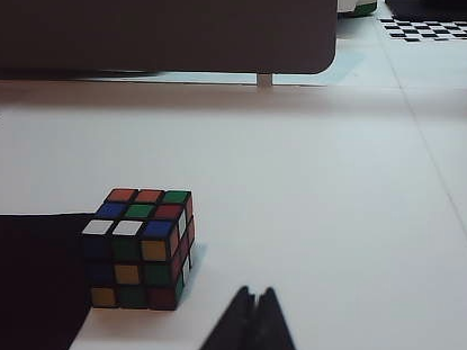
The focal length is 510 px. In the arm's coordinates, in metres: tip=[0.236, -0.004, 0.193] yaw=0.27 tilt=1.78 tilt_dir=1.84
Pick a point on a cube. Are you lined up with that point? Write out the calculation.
Cube: pixel (140, 247)
Where the gripper would land if lowered vertically: below the picture
Gap right in the picture ≈ -0.097 m
Gap up in the picture ≈ 0.195 m
Picture right, in the arm's axes = (cos(yaw), sin(yaw)) = (cos(0.27), sin(0.27)) = (0.964, 0.267)
Picture up, in the arm's axes = (-sin(yaw), cos(yaw)) = (-0.267, 0.964)
Move = gap right · picture right + gap up · picture up = -0.097 · (0.964, 0.267) + 0.195 · (-0.267, 0.964) = (-0.146, 0.162) m
Goal = tip + move = (0.236, -0.004) + (-0.146, 0.162) = (0.090, 0.158) m
Length of the move = √((-0.146)² + 0.162²) = 0.218 m
Lined up (within 0.02 m)? 0.218 ≥ 0.02, so no
